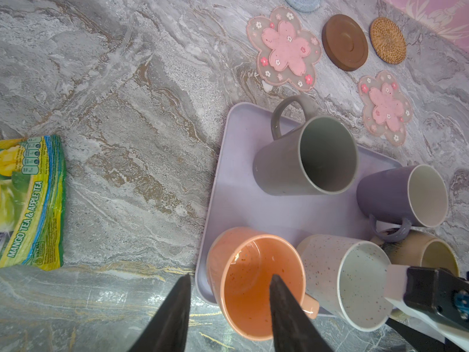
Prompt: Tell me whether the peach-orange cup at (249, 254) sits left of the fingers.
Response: no

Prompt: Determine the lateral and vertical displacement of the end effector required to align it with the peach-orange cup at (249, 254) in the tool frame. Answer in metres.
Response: 0.028 meters right, 0.128 meters down

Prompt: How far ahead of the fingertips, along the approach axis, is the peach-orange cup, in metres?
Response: roughly 0.134 meters

